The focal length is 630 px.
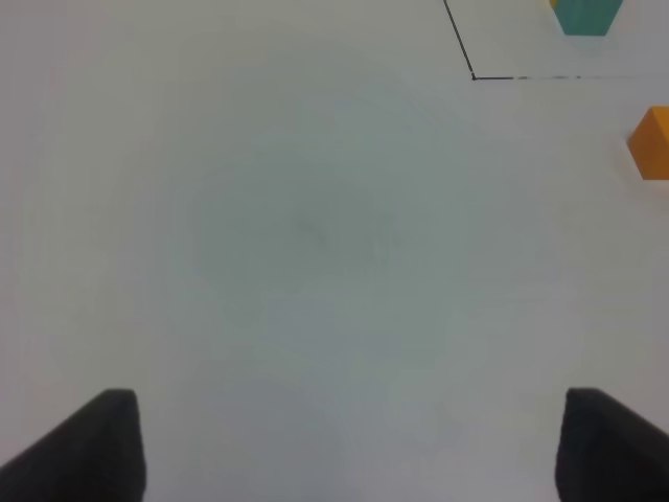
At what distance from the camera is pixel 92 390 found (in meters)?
0.355

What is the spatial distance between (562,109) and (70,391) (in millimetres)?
423

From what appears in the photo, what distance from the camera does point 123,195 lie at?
1.426 ft

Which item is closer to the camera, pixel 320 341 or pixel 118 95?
pixel 320 341

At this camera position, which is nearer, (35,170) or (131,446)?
(131,446)

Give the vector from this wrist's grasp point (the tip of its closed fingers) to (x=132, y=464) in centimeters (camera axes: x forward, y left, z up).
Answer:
(-0.8, 4.1, -0.8)

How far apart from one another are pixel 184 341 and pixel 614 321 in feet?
0.892

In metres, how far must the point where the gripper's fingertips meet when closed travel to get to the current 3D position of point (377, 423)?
0.245

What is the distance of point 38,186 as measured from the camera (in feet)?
1.418

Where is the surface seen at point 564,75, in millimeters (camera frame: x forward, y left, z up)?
(551, -194, 154)

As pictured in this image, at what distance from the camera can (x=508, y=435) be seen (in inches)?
14.26

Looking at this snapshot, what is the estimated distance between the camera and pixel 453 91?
52.7cm

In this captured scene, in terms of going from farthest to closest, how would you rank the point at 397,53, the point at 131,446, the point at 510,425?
the point at 397,53, the point at 510,425, the point at 131,446

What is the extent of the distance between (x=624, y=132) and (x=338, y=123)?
0.233 meters

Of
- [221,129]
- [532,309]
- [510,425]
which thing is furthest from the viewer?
[221,129]

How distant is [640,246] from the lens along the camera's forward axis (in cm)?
45.1

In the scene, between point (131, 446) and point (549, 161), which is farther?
point (549, 161)

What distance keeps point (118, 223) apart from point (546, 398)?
11.48 inches

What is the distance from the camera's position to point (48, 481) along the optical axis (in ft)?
0.286

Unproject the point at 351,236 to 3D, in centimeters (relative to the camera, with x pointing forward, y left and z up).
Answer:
(43.3, -0.8, 1.2)

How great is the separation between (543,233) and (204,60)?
0.301 metres

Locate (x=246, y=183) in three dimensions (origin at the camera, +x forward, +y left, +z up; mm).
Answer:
(451, 67, 51)

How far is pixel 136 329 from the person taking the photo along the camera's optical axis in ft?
1.241

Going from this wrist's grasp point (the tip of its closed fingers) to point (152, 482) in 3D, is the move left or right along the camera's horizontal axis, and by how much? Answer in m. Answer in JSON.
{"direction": "left", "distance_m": 0.100}

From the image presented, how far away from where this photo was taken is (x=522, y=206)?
0.462m

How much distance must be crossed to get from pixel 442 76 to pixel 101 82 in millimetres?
274

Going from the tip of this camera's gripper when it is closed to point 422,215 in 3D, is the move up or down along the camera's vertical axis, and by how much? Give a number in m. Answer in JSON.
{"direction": "up", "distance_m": 0.058}
